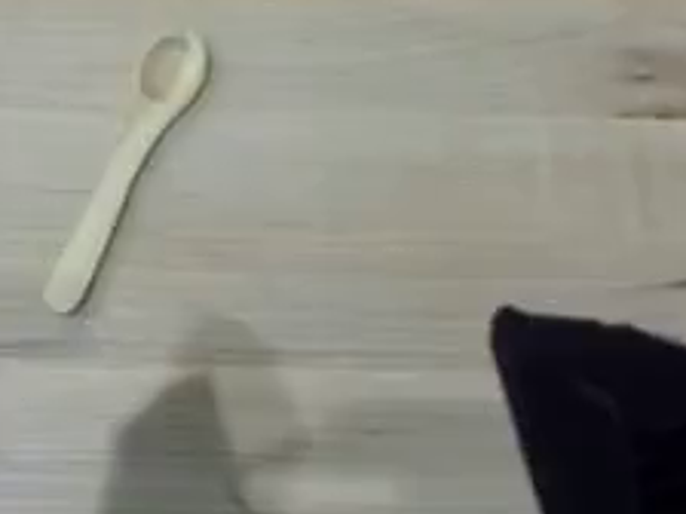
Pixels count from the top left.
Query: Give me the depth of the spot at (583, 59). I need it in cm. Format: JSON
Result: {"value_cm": 41.0}
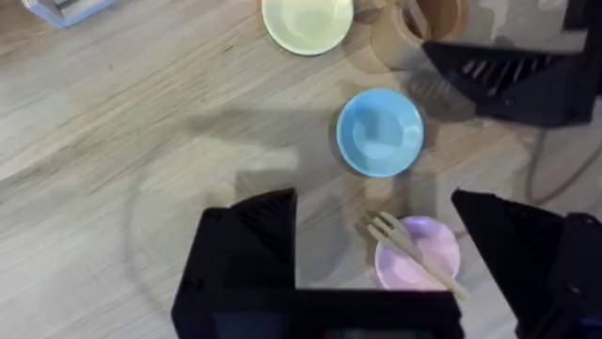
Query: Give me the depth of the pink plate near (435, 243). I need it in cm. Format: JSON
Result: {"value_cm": 31.8}
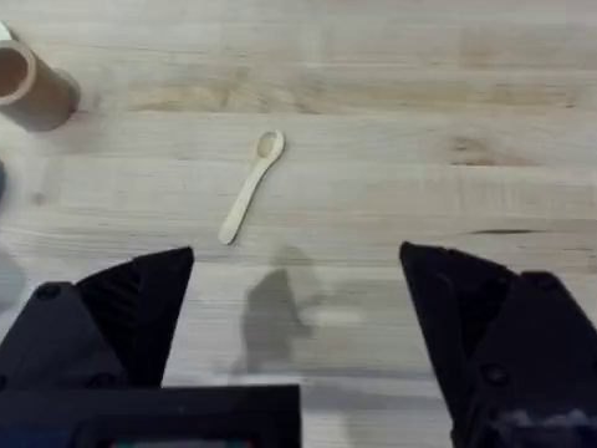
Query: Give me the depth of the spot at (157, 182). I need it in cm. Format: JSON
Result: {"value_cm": 40.1}
